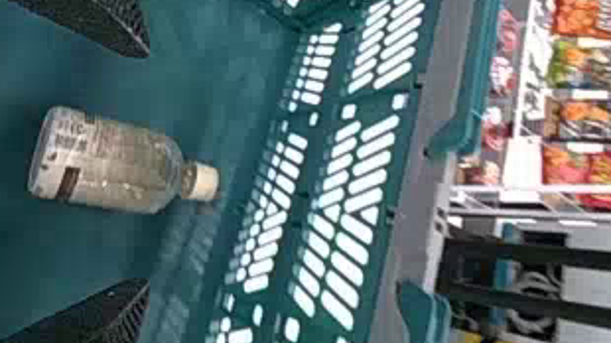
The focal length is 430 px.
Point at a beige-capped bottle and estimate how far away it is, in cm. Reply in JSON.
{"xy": [109, 162], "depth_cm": 29.3}
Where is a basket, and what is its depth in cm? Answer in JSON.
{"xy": [6, 257], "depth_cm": 30.6}
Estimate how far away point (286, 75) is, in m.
0.47
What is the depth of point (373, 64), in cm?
34.2
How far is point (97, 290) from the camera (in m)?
0.34
